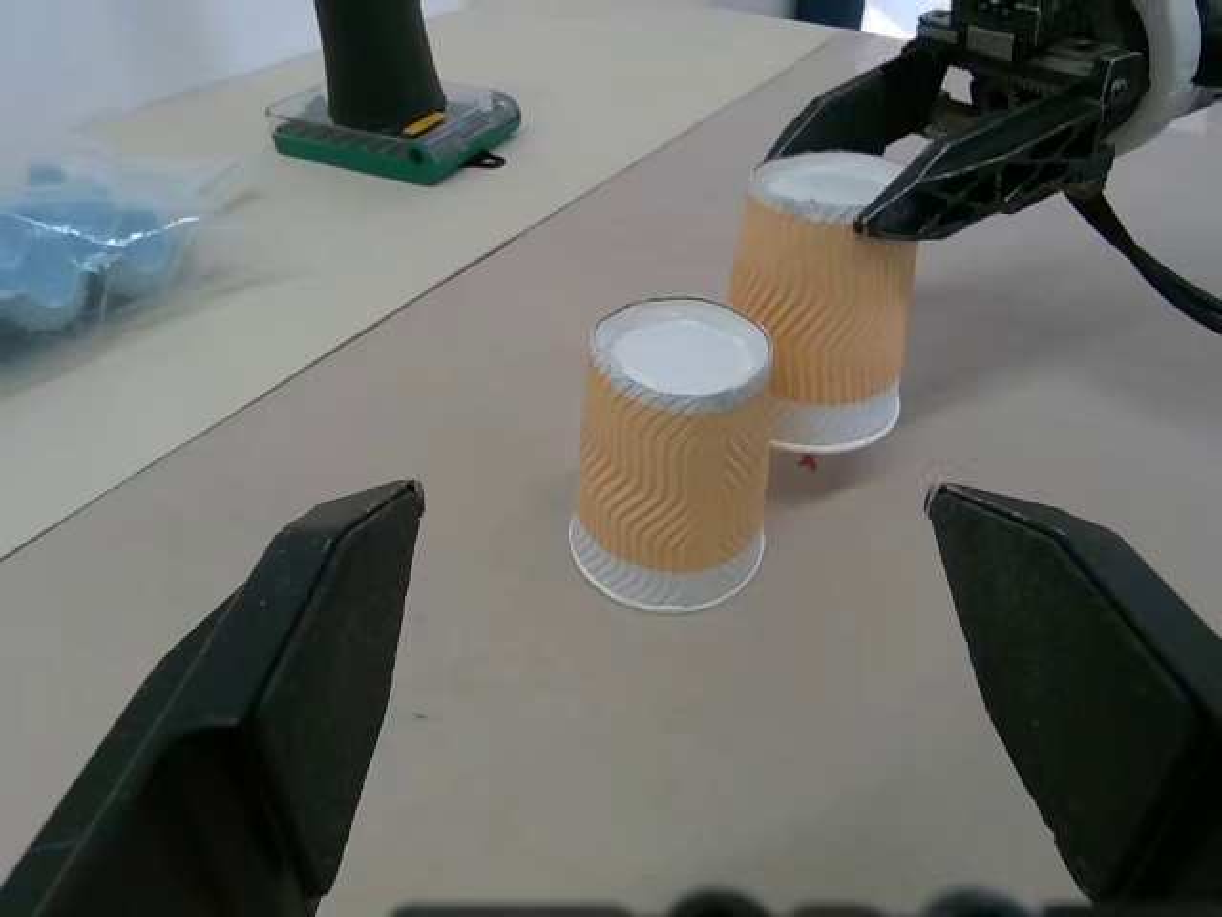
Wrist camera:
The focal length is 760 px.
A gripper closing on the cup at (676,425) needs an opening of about 5.9 centimetres.
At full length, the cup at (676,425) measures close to 10.3 centimetres.
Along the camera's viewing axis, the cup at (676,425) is 21.3 centimetres out.
